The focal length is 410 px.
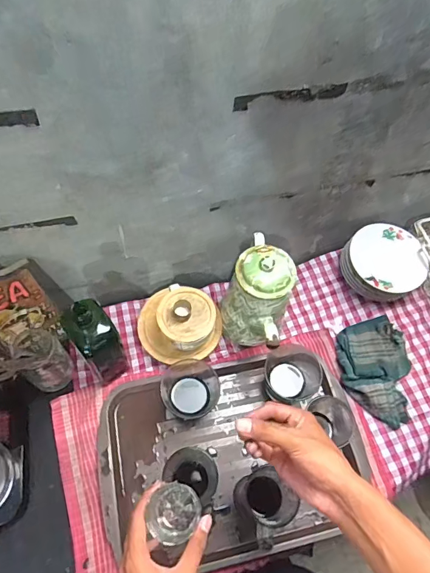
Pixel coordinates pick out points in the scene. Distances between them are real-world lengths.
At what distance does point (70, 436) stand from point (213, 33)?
0.644 m

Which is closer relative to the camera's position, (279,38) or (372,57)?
(279,38)

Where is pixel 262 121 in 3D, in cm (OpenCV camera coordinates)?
(6.0, -21.1, 53.0)

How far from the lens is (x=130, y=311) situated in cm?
82.6

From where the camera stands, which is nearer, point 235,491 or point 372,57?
point 372,57

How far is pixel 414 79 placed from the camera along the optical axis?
531 millimetres

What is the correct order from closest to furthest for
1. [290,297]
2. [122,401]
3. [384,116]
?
1. [384,116]
2. [122,401]
3. [290,297]

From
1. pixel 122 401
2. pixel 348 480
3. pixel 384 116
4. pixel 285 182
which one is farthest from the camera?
pixel 122 401

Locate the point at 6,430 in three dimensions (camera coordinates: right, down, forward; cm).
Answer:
(-35.5, 24.5, 70.6)

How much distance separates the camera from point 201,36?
411mm

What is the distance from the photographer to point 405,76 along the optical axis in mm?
524

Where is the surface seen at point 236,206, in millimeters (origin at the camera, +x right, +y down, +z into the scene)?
(35, -132, 680)

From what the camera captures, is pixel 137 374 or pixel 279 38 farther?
pixel 137 374

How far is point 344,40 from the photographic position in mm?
455

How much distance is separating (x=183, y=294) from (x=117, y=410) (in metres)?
0.234

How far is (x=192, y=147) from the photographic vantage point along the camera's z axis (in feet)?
1.772

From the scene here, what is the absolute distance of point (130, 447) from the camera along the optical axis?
711 mm

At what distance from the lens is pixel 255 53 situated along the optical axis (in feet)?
1.465

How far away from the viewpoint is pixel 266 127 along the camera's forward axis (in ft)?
1.772

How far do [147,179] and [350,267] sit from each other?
443 mm

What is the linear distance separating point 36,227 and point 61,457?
0.384 m

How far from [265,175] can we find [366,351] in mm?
392

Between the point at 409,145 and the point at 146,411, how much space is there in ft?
2.034
